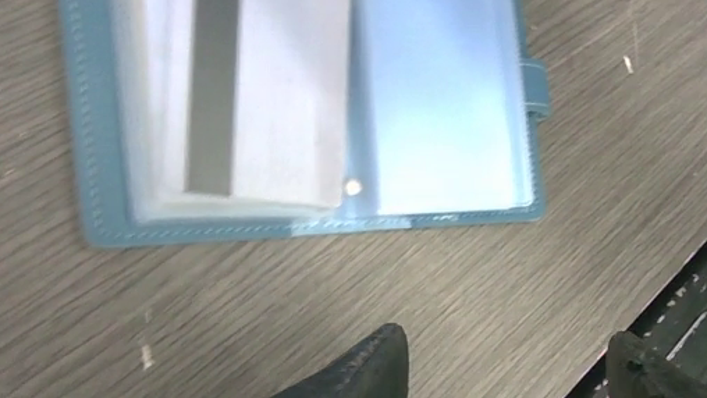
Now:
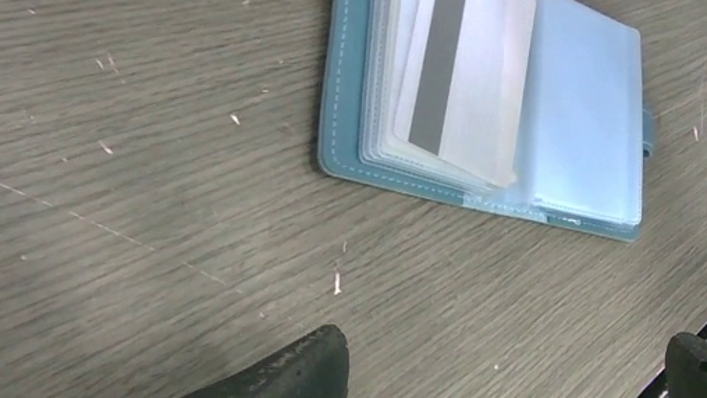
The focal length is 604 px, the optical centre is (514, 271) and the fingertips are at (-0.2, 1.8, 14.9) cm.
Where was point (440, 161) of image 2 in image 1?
[237, 201]
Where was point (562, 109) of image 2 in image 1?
[407, 94]
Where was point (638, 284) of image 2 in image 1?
[559, 264]
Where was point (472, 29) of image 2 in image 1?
[257, 33]
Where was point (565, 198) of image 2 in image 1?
[426, 200]
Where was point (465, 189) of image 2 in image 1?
[289, 219]
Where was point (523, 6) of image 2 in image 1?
out of view
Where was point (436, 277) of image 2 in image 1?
[275, 320]
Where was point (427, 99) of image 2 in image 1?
[204, 136]
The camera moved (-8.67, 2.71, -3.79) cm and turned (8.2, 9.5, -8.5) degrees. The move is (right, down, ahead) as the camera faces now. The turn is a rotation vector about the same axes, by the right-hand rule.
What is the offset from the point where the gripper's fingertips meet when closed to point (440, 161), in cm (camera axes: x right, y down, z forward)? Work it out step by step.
Same point in image 1: (237, 201)
Lens distortion: small
With the camera's turn undone = (237, 201) rotated by (-8.2, -9.5, 8.5) degrees = (118, 234)
Shift in x = 118 - 440 = -322 px
Pixels from centre = 118 - 514 = -396 px
Depth = (focal length * move right - pixels from centre * move ahead) / shift = (604 * (-8.67) - (-396) * (-3.79)) / (-322) = (-5236.68 - 1500.84) / (-322) = -6737.52 / (-322) = 20.9 cm
Right of the camera = (x - centre x) * depth / focal length = (440 - 514) * 20.9 / 604 = -2.6 cm
Down from the camera = (y - centre y) * depth / focal length = (161 - 271) * 20.9 / 604 = -3.8 cm
From the fingertips = (right, down, depth) - fingertips = (-2.6, -3.8, 20.9) - (-0.2, 1.8, 14.9) = (-2.4, -5.6, 6.0) cm
If I closed now, would that point be between the fingertips? no
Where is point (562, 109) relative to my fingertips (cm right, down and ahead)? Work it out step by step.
Same point in image 1: (407, 94)
Lens distortion: small
With the camera's turn undone = (407, 94) rotated by (-8.2, -9.5, 8.5) degrees = (327, 158)
Shift in x = 327 - 562 = -235 px
Pixels from centre = 327 - 514 = -187 px
Depth = (focal length * move right - pixels from centre * move ahead) / shift = (604 * (-8.67) - (-187) * (-3.79)) / (-235) = (-5236.68 - 708.73) / (-235) = -5945.41 / (-235) = 25.3 cm
Right of the camera = (x - centre x) * depth / focal length = (562 - 514) * 25.3 / 604 = 2.0 cm
Down from the camera = (y - centre y) * depth / focal length = (109 - 271) * 25.3 / 604 = -6.8 cm
From the fingertips = (right, down, depth) - fingertips = (2.0, -6.8, 25.3) - (-0.2, 1.8, 14.9) = (2.2, -8.6, 10.4) cm
If I closed now, would that point be between the fingertips? no
